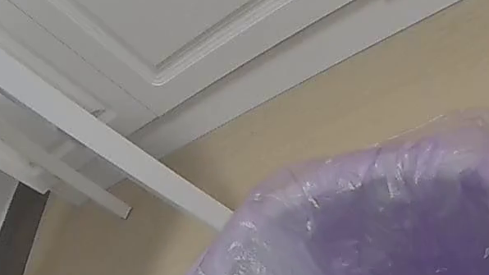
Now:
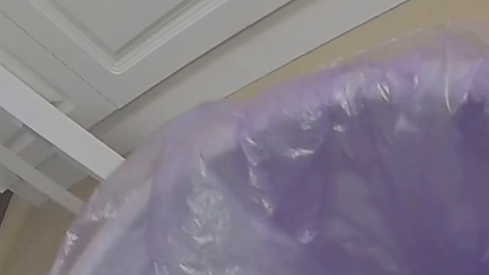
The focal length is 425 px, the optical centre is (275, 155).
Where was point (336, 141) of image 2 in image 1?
[385, 203]
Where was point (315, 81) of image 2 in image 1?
[370, 159]
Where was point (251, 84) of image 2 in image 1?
[284, 93]
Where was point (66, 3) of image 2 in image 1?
[110, 22]
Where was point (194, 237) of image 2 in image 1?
[272, 269]
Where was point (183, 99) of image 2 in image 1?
[219, 107]
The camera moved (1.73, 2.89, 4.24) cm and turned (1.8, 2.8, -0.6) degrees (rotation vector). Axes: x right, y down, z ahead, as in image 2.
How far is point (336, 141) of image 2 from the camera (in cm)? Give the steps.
In image 1: (385, 203)
Lens distortion: small
Without the rotation = (385, 203) rotated by (-1.8, -2.8, 0.6) degrees = (363, 217)
Parallax in y = 217 − 141 = 76 px
Pixels from centre = 217 − 155 = 62 px
Depth = (focal length × move down − pixels from centre × move ahead) / parallax = (425 × 2.89 − 62 × 4.24) / 76 = (1228.25 − 262.88) / 76 = 965.37 / 76 = 12.7 cm
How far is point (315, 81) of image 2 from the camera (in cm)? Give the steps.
In image 1: (370, 159)
Lens distortion: small
Without the rotation = (370, 159) rotated by (-1.8, -2.8, 0.6) degrees = (348, 173)
Parallax in y = 173 − 81 = 92 px
Pixels from centre = 173 − 155 = 18 px
Depth = (focal length × move down − pixels from centre × move ahead) / parallax = (425 × 2.89 − 18 × 4.24) / 92 = (1228.25 − 76.32) / 92 = 1151.93 / 92 = 12.5 cm
